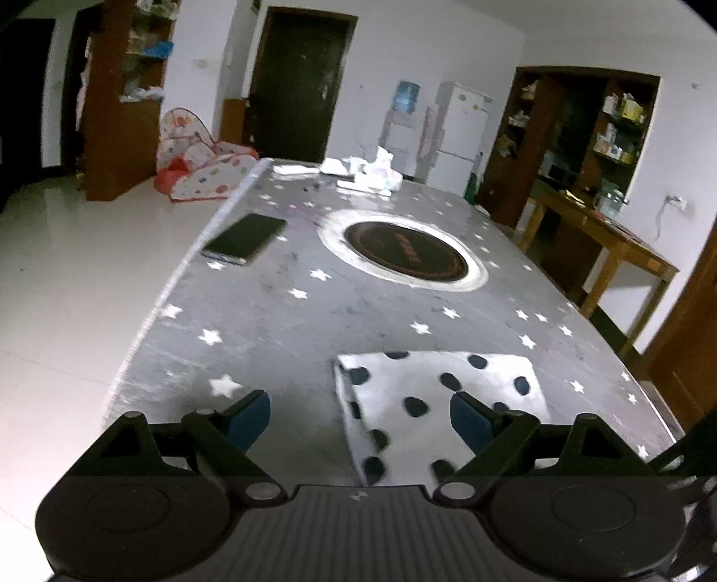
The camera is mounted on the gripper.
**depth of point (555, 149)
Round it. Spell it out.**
Three hundred thirty-eight centimetres.

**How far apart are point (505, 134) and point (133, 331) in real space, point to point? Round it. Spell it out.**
Four hundred twenty-eight centimetres.

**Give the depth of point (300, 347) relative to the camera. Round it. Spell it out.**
Thirty-two centimetres.

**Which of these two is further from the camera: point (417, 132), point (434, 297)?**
Point (417, 132).

